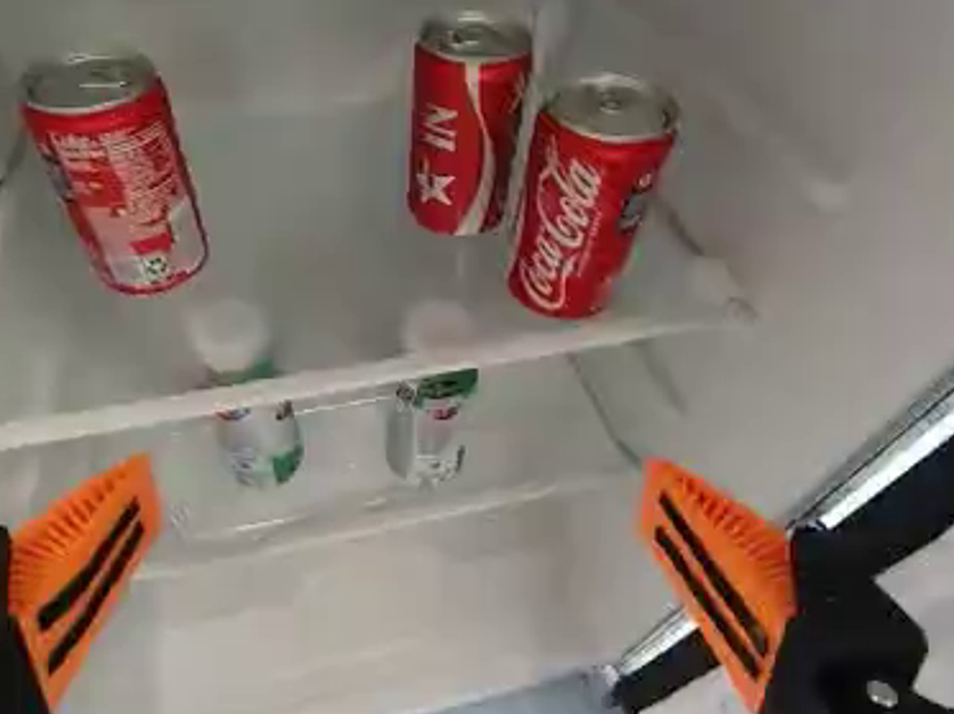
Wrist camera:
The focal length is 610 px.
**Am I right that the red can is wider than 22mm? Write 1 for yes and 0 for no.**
1

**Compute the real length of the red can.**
approx. 110mm

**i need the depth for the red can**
approx. 259mm

